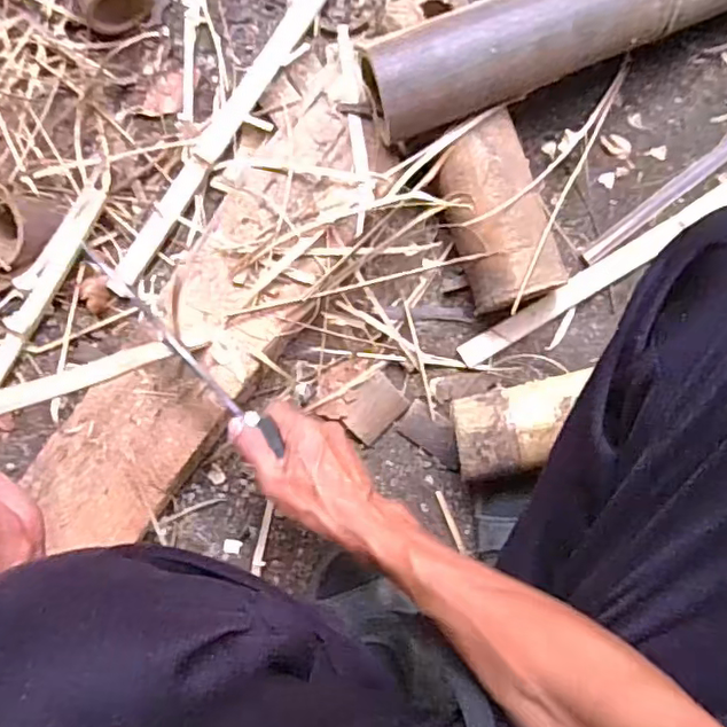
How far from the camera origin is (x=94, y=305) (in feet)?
2.182

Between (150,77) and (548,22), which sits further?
(150,77)

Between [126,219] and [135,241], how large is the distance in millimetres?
35

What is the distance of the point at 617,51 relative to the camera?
1.915ft

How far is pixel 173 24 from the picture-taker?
2.247 feet

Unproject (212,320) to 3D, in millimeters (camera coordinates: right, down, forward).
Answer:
(-140, -39, 612)

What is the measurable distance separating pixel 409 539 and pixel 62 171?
530mm

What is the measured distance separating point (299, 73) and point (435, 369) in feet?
1.045

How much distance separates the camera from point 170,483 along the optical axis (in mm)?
616

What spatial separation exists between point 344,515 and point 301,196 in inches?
11.64

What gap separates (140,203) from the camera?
68.8cm

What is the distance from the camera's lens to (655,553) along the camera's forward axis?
35.8cm

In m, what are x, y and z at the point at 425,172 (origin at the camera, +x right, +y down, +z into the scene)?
(0.056, -0.170, 0.594)

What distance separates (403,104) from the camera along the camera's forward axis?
1.768 feet

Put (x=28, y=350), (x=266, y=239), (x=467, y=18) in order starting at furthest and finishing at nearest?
(x=28, y=350) → (x=266, y=239) → (x=467, y=18)

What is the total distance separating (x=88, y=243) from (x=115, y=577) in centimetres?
50.4

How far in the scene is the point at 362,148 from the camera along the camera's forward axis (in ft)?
1.953

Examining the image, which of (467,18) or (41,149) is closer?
(467,18)

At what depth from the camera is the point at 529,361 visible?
63.7cm

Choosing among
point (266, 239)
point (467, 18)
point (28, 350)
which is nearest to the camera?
point (467, 18)

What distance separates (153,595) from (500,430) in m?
0.370

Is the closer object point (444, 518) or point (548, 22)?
point (548, 22)

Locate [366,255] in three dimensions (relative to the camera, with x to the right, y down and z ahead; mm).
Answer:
(3, -98, 600)
